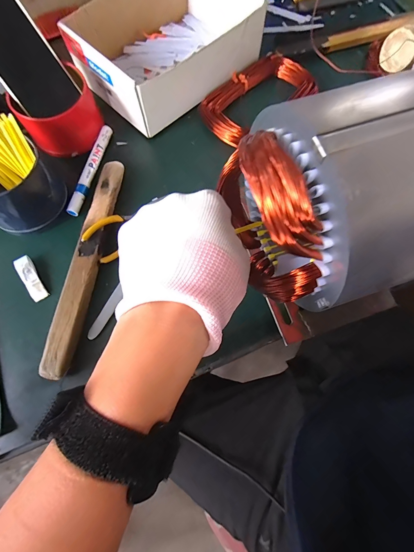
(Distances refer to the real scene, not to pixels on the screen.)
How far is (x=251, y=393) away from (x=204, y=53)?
51.0 cm

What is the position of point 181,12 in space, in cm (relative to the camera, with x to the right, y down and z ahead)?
(-4.5, -46.2, 48.0)

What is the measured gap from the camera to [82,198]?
1.213ft

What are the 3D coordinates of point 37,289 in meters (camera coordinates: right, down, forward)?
(-0.207, 0.017, 0.333)

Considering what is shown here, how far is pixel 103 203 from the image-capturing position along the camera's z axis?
1.154 ft

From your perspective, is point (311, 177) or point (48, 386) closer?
point (311, 177)

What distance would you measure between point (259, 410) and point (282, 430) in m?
0.043

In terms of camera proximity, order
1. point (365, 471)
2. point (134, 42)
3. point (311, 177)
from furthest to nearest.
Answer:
point (134, 42), point (365, 471), point (311, 177)

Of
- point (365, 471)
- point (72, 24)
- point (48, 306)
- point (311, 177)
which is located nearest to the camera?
point (311, 177)

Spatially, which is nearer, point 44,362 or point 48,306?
point 44,362

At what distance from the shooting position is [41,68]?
1.250 ft

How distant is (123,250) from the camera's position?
0.632 ft

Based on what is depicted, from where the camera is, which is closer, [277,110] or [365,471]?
[277,110]

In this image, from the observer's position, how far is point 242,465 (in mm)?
383

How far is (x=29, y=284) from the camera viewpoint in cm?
33.4

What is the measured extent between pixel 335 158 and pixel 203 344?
12.3 centimetres

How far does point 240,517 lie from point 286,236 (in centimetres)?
42.6

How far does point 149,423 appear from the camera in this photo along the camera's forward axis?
130 millimetres

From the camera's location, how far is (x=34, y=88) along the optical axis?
382mm

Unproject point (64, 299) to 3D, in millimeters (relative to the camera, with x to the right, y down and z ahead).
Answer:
(-162, 26, 313)

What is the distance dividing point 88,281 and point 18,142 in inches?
7.16

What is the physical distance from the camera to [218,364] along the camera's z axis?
12.44 inches

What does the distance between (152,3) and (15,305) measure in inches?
19.99
